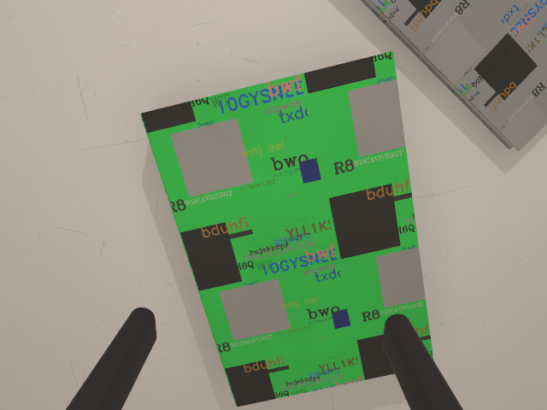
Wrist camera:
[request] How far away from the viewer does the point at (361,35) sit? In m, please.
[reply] Depth: 0.209 meters.
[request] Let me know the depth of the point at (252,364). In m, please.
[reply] Its depth is about 0.238 meters.
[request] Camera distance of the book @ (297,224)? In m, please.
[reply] The depth is 0.212 meters.
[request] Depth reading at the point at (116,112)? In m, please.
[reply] The depth is 0.217 meters.
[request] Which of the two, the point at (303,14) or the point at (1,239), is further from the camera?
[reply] The farther one is the point at (1,239).
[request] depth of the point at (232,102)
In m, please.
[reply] Somewhere near 0.192 meters.
